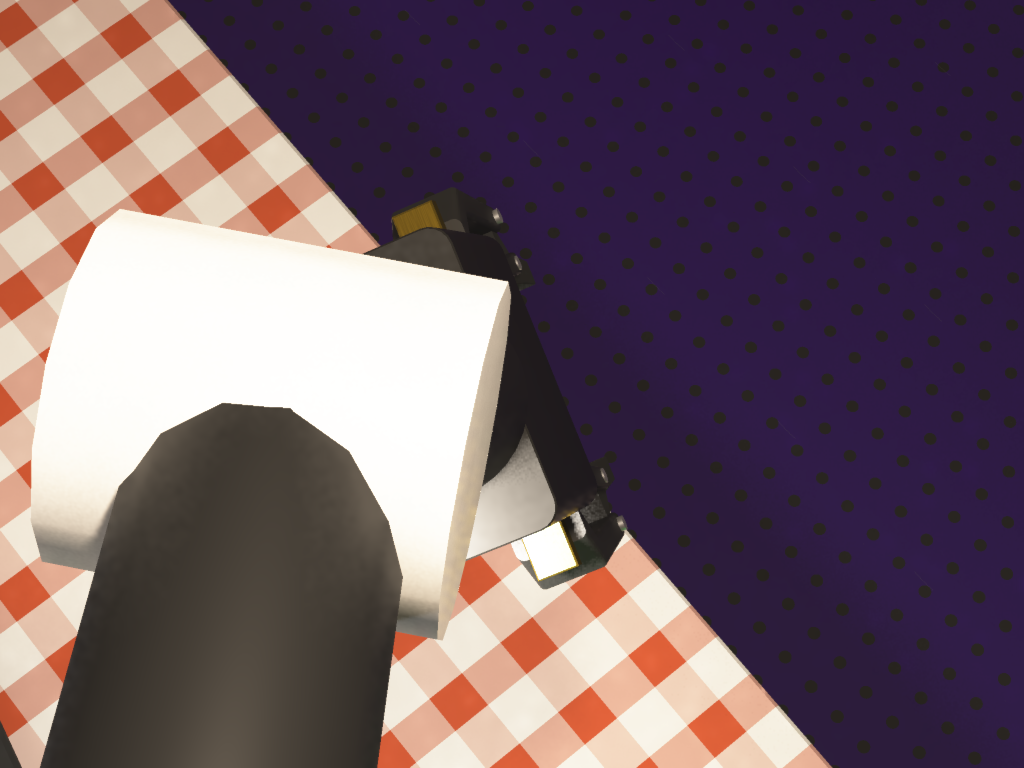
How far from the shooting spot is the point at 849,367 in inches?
80.46

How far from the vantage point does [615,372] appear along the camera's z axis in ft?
6.689

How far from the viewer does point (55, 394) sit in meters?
0.374

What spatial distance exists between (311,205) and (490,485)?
1.872ft

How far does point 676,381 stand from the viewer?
2036mm

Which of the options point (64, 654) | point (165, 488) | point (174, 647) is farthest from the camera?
point (64, 654)

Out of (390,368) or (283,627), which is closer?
(283,627)

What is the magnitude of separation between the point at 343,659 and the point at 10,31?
32.53 inches

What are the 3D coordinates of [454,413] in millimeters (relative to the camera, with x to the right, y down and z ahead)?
(-10, 5, 372)

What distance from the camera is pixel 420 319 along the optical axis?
0.381 meters

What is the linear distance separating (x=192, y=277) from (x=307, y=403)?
0.108ft

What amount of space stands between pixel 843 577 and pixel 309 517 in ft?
5.436

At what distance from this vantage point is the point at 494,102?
2137mm

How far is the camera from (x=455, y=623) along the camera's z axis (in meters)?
0.999

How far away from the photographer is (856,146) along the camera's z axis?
6.974 ft

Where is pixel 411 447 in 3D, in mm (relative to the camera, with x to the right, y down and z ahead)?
(-17, 11, 370)

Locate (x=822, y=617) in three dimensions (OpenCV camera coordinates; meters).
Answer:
(0.281, 0.211, 1.958)

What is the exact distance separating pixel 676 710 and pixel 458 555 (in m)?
0.597

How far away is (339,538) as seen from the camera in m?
0.357

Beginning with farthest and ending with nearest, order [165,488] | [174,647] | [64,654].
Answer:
[64,654] > [165,488] > [174,647]

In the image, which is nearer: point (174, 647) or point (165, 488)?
point (174, 647)

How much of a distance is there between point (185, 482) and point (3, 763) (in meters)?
0.642

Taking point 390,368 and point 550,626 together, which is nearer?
point 390,368
